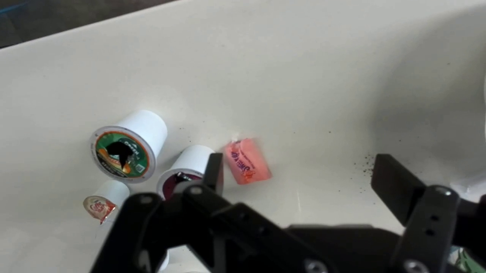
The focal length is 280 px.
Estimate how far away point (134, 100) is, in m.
0.231
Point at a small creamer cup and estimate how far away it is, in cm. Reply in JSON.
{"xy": [104, 201], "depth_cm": 25.1}
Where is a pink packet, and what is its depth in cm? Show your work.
Pixel: (248, 161)
Opposite edges: (230, 169), (262, 154)
Size in the image = sqrt((262 - 230)^2 + (169 - 154)^2) = 35 px
Physical size ≈ 3.2 cm
Distance = focal length * physical size / size in the image = 280 * 3.2 / 35 = 25.6 cm
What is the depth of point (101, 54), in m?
0.215
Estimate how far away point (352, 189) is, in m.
0.254
